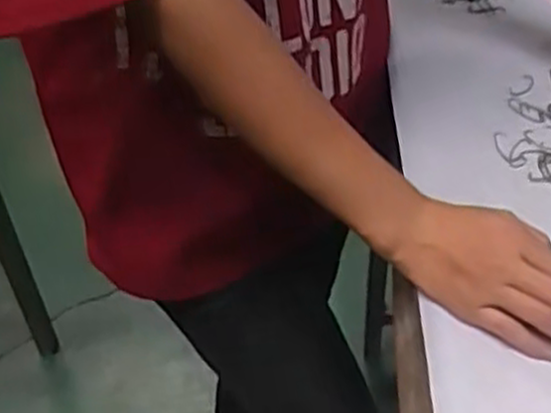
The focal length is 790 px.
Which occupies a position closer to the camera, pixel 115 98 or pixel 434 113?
pixel 115 98

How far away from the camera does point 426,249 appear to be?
510mm

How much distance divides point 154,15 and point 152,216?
0.23m

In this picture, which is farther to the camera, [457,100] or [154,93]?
[457,100]

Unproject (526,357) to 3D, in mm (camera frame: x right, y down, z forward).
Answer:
(158, 95, 485)

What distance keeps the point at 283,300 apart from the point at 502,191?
0.745 feet

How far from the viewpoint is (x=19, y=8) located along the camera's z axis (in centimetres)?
45.8

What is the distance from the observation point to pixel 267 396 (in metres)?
0.75

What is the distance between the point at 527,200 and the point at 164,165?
0.925ft

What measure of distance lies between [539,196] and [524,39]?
7.72 inches

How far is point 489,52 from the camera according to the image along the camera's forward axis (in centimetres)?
71.8

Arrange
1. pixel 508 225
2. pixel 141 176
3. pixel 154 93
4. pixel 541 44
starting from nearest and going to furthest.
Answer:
pixel 508 225 → pixel 154 93 → pixel 141 176 → pixel 541 44

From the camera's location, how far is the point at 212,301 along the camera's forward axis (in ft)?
2.21

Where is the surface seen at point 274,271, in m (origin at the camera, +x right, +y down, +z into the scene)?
(0.000, 0.058, 0.702)

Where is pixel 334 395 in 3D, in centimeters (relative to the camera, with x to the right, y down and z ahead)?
(5.6, 18.0, 74.1)

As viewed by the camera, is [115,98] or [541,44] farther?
[541,44]

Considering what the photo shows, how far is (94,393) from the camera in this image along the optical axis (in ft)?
4.71

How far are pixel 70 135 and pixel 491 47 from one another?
380 millimetres

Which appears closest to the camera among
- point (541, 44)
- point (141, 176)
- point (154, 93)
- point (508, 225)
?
point (508, 225)

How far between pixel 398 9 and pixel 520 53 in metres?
0.14

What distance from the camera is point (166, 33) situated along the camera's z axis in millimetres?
479

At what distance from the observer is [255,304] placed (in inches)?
28.17

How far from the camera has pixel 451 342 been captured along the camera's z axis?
1.631 feet
